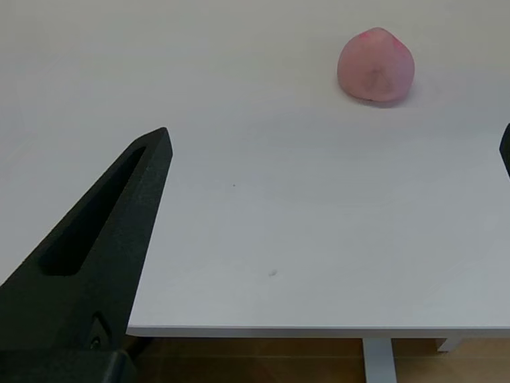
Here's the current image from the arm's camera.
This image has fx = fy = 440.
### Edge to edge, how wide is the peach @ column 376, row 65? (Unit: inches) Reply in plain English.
The peach @ column 376, row 65 has a width of 2.7 in.

